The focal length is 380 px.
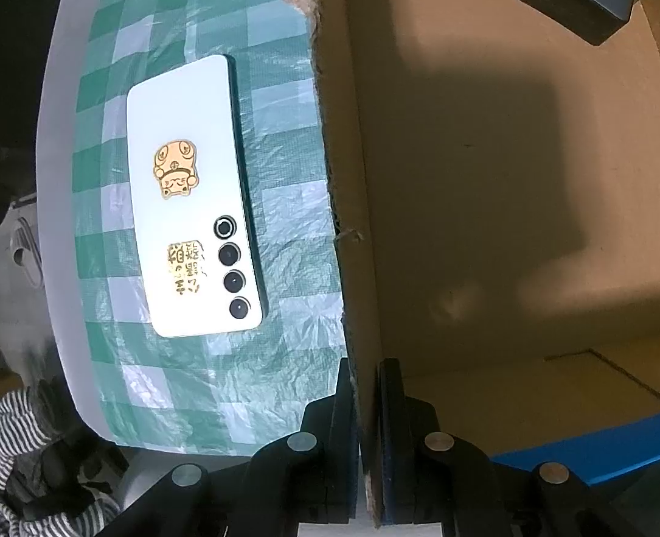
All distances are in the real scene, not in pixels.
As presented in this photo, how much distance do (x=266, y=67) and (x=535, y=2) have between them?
16.7 cm

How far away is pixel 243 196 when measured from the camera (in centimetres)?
19.8

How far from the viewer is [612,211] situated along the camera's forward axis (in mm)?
171

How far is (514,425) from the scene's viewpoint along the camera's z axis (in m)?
0.126

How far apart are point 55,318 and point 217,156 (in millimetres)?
184

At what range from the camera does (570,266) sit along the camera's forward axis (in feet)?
0.586

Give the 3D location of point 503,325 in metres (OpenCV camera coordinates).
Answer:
(0.095, 0.031, 0.188)

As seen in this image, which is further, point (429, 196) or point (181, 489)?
point (429, 196)

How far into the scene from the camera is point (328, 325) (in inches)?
7.99

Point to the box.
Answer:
(343, 203)

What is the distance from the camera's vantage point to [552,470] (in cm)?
6.2

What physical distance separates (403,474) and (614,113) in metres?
0.228

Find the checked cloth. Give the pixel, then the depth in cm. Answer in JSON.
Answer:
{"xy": [276, 349], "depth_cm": 20.7}

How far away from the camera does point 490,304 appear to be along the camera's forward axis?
18.7 cm

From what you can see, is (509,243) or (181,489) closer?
(181,489)

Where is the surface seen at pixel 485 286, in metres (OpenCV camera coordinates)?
(0.082, 0.010, 0.187)

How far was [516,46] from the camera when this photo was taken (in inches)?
6.62

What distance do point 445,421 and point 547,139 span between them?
0.158 m

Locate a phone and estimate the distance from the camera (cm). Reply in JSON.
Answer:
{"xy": [194, 206], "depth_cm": 20.0}

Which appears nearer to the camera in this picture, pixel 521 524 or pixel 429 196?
pixel 521 524
